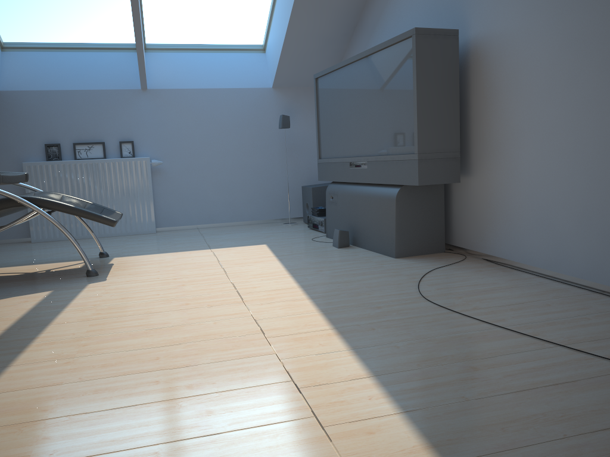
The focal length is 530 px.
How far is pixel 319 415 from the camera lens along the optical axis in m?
1.42

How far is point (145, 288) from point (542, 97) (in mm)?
2405

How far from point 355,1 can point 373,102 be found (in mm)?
1575

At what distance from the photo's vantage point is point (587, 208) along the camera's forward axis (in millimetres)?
2526

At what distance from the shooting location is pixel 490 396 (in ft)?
4.86

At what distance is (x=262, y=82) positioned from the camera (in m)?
5.84

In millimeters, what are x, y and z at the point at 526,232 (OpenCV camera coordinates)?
(1242, 25, 2965)

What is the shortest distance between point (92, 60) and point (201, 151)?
4.73 ft

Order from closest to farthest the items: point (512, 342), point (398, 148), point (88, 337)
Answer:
point (512, 342) → point (88, 337) → point (398, 148)

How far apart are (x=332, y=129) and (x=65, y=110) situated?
2.79 m

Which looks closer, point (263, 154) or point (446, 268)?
point (446, 268)

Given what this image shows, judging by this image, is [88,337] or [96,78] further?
[96,78]

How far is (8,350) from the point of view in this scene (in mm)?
2073

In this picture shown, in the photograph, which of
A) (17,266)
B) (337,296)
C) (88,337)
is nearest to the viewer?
(88,337)

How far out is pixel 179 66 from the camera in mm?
5705

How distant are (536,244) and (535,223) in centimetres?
12

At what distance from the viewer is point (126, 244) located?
15.9 ft

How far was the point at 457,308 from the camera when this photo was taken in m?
2.34

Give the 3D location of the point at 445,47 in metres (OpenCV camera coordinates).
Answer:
(0.86, -1.11, 3.25)

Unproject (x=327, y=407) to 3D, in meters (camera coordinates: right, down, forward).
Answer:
(0.06, 0.50, 1.47)

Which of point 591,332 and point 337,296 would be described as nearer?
point 591,332

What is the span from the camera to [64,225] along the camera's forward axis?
17.5 ft

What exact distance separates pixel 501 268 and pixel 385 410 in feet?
6.33
